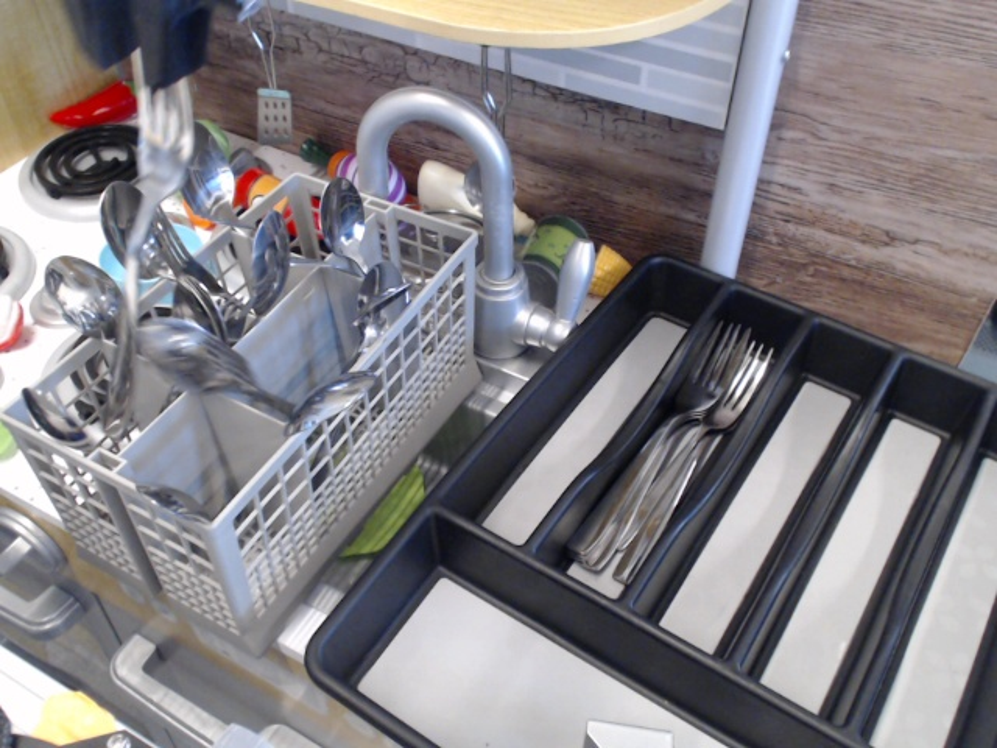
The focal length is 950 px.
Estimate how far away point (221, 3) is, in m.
0.326
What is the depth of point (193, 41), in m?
0.358
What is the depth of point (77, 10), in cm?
34.2
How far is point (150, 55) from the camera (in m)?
0.342
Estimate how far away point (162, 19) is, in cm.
32.9
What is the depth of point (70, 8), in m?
0.343
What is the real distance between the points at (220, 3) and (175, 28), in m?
0.020
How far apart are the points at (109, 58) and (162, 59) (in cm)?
3.6
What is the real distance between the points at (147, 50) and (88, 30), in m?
0.026
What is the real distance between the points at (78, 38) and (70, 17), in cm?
0.8
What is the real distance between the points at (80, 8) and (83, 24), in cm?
0.6
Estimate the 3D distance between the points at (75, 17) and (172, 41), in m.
0.041
